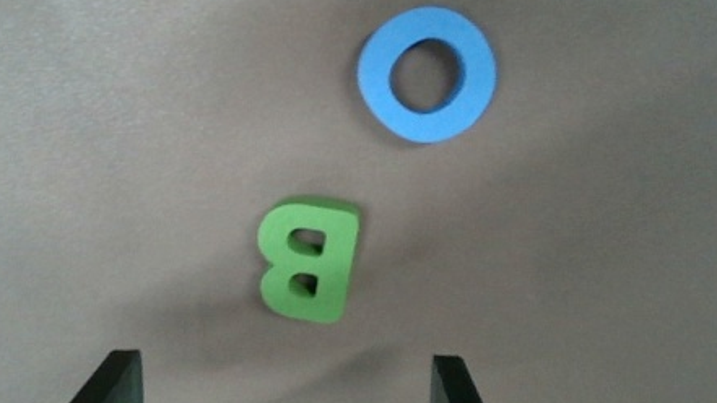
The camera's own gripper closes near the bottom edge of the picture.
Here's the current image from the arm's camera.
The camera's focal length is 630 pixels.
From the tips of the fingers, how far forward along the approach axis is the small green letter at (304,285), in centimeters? About 0.9 cm.
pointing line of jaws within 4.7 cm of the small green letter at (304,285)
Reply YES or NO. YES.
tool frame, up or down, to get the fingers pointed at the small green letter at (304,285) Up.
